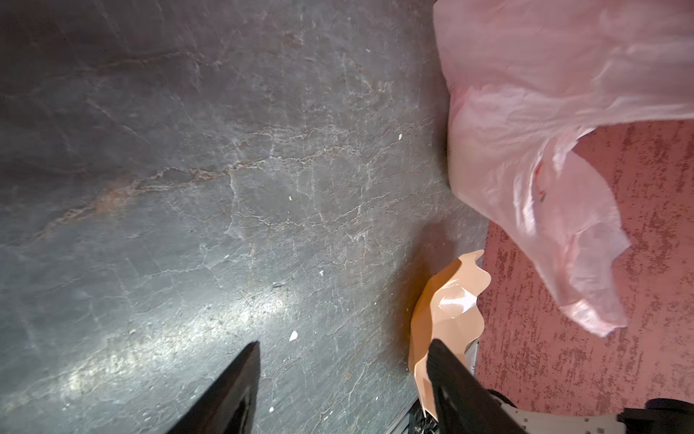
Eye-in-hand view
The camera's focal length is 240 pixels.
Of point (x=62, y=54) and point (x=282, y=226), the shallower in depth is point (x=62, y=54).
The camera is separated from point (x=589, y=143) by fifty-five centimetres.
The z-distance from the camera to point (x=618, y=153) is fifty-two centimetres.
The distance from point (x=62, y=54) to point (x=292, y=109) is twelve centimetres.
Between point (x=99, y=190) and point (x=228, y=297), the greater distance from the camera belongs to point (x=228, y=297).
